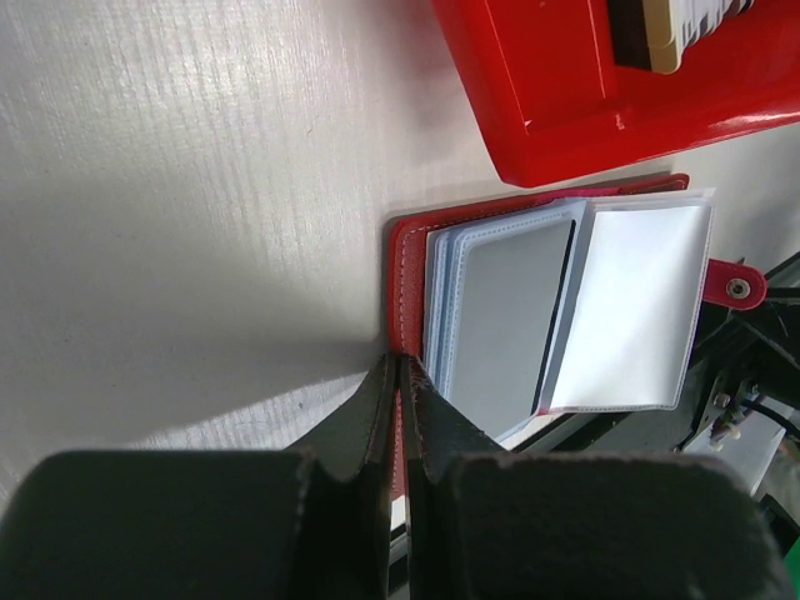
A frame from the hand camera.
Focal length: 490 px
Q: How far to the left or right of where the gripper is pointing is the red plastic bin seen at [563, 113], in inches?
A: 1.4 to the right
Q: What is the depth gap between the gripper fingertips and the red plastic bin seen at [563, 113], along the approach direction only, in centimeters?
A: 1.2
